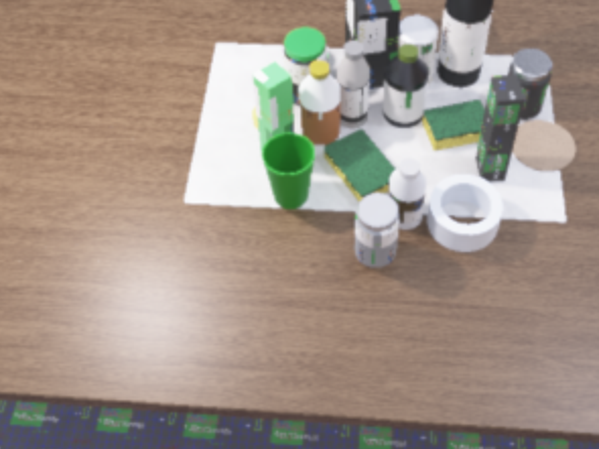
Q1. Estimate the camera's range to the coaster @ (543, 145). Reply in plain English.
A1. I'd say 1.43 m.

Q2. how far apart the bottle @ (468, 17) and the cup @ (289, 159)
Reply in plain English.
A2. About 0.36 m, straight-line.

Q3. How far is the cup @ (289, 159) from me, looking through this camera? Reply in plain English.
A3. Maybe 1.37 m.

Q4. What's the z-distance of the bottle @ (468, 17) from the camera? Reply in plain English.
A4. Around 1.37 m.

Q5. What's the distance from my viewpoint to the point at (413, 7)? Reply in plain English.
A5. Maybe 1.63 m.

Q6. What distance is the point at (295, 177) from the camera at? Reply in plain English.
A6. Somewhere near 1.30 m.

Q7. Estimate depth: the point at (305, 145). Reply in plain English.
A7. Roughly 1.33 m.

